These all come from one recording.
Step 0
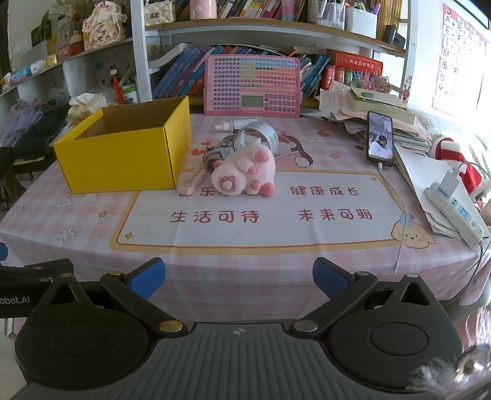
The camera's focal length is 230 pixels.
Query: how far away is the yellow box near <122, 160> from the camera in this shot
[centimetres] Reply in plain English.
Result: Looking through the camera, the yellow box near <122, 160> is about 35.5 centimetres away.
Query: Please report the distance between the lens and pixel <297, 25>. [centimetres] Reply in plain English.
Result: The range from the camera to pixel <297, 25> is 54.6 centimetres.
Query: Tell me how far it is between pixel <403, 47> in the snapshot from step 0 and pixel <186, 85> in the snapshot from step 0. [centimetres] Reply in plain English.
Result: Straight-line distance, pixel <403, 47> in the snapshot from step 0 to pixel <186, 85> in the snapshot from step 0: 83.6 centimetres.
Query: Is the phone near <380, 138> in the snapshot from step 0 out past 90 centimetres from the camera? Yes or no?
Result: no
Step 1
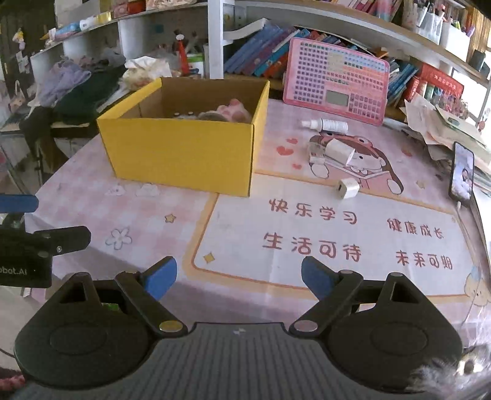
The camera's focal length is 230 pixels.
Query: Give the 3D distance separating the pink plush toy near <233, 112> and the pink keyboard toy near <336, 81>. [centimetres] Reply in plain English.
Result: The vector from the pink plush toy near <233, 112> to the pink keyboard toy near <336, 81> has a length of 38.9 centimetres.
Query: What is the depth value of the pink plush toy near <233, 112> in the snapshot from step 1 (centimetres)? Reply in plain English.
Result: Along the camera's viewing axis, the pink plush toy near <233, 112> in the snapshot from step 1 is 38.8 centimetres out.
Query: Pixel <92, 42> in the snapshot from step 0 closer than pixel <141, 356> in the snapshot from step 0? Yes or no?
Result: no
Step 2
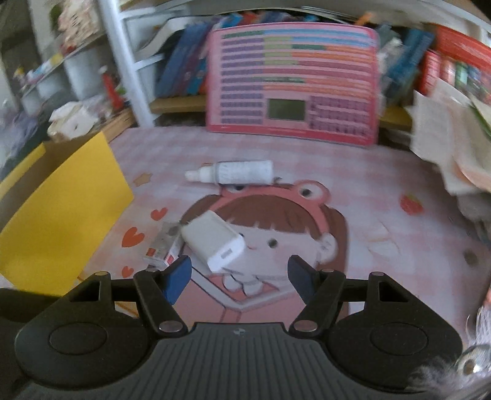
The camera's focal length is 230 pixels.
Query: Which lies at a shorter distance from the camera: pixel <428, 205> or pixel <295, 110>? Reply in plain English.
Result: In the depth comparison of pixel <428, 205> and pixel <295, 110>, the closer one is pixel <428, 205>.
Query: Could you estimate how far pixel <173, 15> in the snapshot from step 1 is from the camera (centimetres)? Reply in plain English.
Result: The distance between the lens and pixel <173, 15> in the snapshot from step 1 is 72.8 centimetres.
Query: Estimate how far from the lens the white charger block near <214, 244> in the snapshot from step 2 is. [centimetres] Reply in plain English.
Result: The white charger block near <214, 244> in the snapshot from step 2 sits 21.5 centimetres from the camera.
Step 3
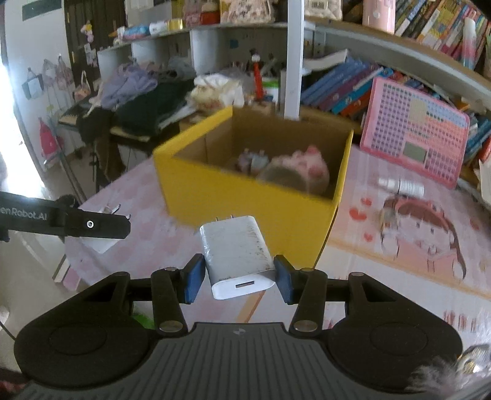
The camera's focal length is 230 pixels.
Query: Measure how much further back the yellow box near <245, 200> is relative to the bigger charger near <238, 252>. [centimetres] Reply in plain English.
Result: Relative to the camera, the yellow box near <245, 200> is deeper than the bigger charger near <238, 252> by 13.1 centimetres.
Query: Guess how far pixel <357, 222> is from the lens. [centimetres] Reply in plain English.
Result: Pixel <357, 222> sits 34.7 centimetres from the camera.
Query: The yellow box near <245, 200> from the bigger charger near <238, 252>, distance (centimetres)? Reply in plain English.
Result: Measured in 3D, the distance from the yellow box near <245, 200> to the bigger charger near <238, 252> is 13.5 centimetres.
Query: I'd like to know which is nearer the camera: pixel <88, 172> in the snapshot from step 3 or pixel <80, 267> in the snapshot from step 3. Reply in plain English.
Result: Measured from the camera, the closer of pixel <88, 172> in the snapshot from step 3 and pixel <80, 267> in the snapshot from step 3 is pixel <80, 267> in the snapshot from step 3.
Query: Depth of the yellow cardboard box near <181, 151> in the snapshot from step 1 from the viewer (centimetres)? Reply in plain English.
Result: As far as I can tell, the yellow cardboard box near <181, 151> in the snapshot from step 1 is 29.9 centimetres from the camera.
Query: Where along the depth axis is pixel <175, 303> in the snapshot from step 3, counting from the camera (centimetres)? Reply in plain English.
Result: Seen from the camera, pixel <175, 303> in the snapshot from step 3 lies at a depth of 7.0 centimetres.
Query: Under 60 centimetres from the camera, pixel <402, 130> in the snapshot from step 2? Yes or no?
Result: yes
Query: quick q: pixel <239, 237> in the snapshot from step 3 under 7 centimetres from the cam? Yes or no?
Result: no
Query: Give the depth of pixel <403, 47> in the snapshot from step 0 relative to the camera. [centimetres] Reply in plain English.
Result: In camera coordinates, pixel <403, 47> in the snapshot from step 0 has a depth of 50.9 centimetres.
